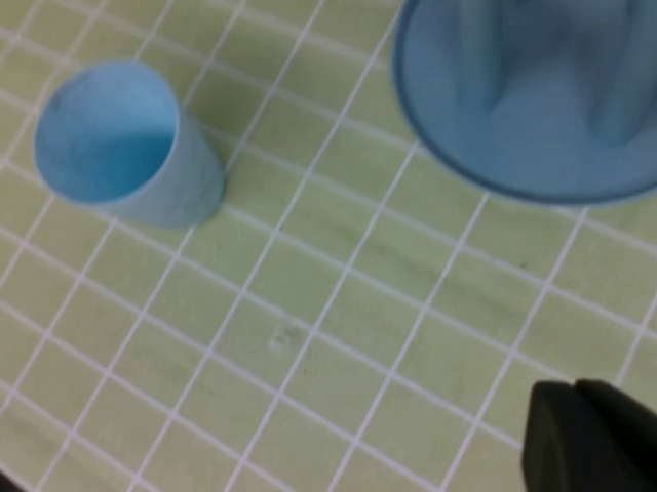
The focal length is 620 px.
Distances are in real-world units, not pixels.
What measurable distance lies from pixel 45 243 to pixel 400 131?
234 millimetres

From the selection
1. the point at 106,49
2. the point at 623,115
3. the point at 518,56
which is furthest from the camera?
the point at 106,49

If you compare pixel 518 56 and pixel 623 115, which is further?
pixel 518 56

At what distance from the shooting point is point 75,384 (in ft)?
1.221

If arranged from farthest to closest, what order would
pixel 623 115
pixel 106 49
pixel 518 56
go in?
pixel 106 49 > pixel 518 56 > pixel 623 115

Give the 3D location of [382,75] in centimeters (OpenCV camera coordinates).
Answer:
(3.8, -10.9, 37.8)

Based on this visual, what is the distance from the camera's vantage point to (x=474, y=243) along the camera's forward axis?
1.123ft

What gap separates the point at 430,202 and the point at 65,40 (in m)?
0.277

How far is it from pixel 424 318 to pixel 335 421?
0.074m

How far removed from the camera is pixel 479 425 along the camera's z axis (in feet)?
1.054

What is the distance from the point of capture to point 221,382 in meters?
0.354

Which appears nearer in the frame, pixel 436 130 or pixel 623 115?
pixel 623 115

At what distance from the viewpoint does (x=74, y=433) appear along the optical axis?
1.199ft

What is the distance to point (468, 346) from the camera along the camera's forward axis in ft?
1.084

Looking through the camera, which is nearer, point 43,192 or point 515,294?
point 515,294

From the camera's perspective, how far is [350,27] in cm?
39.0

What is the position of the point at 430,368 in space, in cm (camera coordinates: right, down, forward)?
(5.9, 6.1, 33.2)

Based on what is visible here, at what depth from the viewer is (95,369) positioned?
0.371 m

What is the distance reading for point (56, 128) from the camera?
0.314m

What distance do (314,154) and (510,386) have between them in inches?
6.81

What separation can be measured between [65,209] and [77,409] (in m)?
0.126

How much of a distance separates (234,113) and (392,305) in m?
0.159

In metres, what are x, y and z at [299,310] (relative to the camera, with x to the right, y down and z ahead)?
(-0.012, 0.032, 0.354)
